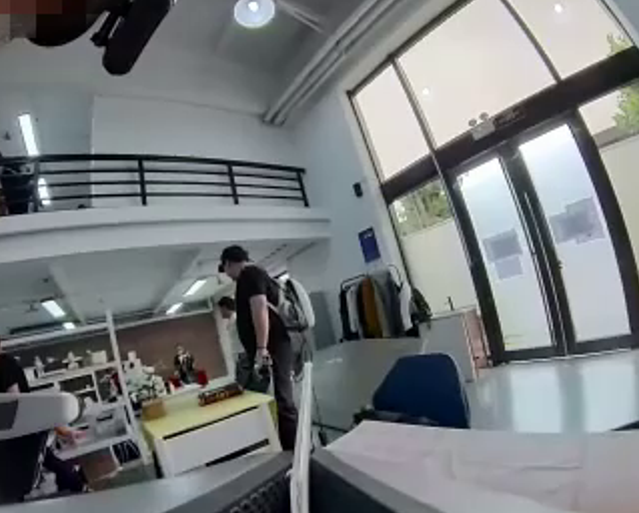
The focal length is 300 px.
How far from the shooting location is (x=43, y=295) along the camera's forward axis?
3935 millimetres

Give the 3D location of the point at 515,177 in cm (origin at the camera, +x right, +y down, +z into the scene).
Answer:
(218.0, -93.8, 309.3)

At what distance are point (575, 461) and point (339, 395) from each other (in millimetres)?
3047

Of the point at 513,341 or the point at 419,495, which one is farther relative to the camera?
the point at 513,341

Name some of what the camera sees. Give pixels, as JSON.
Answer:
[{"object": "card", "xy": [297, 439]}]

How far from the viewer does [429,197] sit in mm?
3928

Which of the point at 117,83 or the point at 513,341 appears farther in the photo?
the point at 117,83

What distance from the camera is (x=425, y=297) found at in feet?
13.06

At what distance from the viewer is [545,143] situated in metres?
2.81

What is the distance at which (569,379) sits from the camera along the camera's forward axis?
219.8 centimetres

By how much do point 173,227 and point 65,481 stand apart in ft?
10.19

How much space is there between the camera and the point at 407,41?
154.48 inches

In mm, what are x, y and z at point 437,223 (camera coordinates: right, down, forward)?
(1533, -453, 3857)

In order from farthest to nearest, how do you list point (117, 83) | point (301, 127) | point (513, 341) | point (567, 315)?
point (301, 127), point (117, 83), point (513, 341), point (567, 315)

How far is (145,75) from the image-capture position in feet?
13.36

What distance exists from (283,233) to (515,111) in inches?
129.49

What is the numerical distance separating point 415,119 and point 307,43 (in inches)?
95.93

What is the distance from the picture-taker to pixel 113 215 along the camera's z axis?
293.6 cm
